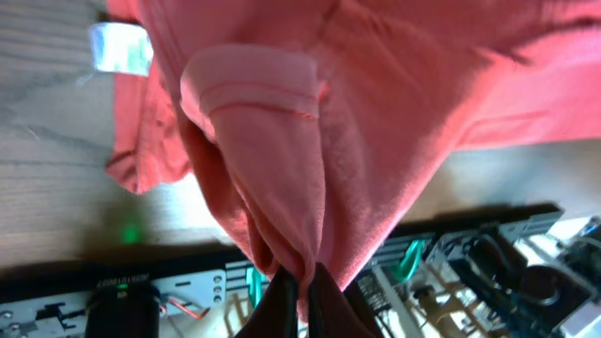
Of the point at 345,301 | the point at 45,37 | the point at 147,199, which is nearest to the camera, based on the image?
the point at 345,301

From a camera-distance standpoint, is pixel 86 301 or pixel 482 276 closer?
pixel 86 301

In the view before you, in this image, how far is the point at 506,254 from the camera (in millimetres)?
444

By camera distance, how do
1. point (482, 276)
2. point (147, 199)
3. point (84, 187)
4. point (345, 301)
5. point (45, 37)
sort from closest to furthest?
1. point (345, 301)
2. point (45, 37)
3. point (84, 187)
4. point (147, 199)
5. point (482, 276)

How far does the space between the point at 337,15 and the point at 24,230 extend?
1.031 feet

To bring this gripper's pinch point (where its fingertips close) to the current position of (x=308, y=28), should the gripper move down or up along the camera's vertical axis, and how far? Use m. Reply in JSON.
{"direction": "up", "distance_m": 0.141}

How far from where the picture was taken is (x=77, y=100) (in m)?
0.211

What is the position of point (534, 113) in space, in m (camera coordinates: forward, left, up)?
(0.376, -0.288, 0.071)

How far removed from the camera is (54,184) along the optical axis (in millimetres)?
242

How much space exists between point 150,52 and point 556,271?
51.9cm

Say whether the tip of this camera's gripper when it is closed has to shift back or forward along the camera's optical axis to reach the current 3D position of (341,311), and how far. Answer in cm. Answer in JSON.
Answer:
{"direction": "back", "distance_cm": 3.2}

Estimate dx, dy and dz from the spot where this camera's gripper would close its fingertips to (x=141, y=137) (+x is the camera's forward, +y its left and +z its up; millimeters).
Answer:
(141, 125, 59)

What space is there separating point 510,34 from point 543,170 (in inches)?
11.32

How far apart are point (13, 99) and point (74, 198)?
89 mm

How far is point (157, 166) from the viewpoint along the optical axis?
0.809ft

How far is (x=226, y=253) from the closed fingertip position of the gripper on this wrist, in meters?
0.274

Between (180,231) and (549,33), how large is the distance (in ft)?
1.378

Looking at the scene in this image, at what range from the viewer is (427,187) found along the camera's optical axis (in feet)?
1.310

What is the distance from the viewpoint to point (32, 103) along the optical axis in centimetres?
20.4

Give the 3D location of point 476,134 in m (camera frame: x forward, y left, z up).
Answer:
(0.365, -0.209, 0.043)

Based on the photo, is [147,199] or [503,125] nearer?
[147,199]

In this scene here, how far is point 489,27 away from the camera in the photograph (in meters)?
0.277

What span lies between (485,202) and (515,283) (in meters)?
0.120

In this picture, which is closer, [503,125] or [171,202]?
[171,202]

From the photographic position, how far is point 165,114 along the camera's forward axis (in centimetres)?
23.3

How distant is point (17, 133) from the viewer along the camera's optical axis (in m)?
0.212

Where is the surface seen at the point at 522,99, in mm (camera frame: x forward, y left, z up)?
(351, -255, 82)
